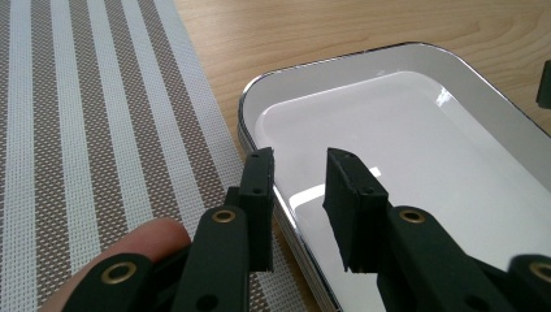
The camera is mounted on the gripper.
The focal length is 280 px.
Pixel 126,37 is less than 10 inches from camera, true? Yes
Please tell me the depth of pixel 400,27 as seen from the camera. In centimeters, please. Approx. 24.8 centimeters
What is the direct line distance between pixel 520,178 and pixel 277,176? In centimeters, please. Approx. 15.1 centimeters
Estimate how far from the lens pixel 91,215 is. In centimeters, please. Approx. 12.4 centimeters
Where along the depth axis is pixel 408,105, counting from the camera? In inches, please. Approx. 7.4 inches
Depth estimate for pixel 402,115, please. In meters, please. Approx. 0.183 meters
